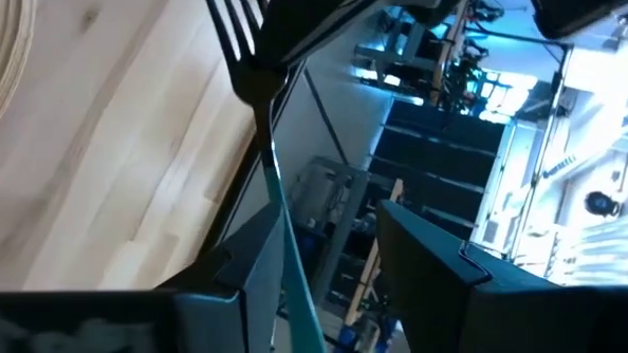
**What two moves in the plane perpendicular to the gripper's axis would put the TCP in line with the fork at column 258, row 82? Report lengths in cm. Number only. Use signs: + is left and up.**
(+2.9, +3.6)

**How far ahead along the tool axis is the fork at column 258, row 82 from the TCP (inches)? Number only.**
1.8

